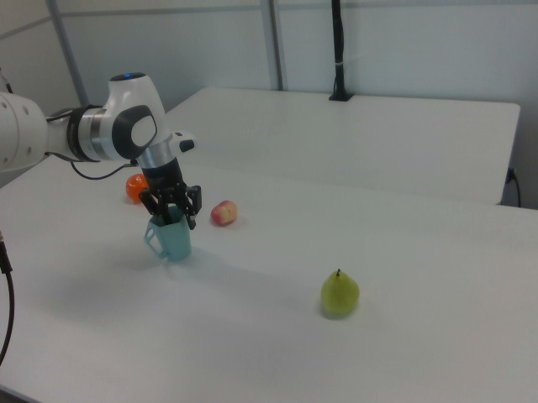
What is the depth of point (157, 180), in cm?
103.5
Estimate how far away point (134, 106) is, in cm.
91.7
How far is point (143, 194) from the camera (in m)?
1.10
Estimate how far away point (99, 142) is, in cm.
88.6
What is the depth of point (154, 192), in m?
1.09
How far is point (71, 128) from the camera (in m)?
0.91
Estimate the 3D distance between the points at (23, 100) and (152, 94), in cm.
29.3
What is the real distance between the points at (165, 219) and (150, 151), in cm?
19.3
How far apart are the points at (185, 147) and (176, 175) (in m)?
0.06
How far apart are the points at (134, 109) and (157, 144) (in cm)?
9.9
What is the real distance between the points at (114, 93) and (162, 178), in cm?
19.7
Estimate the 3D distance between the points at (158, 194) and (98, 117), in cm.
23.7
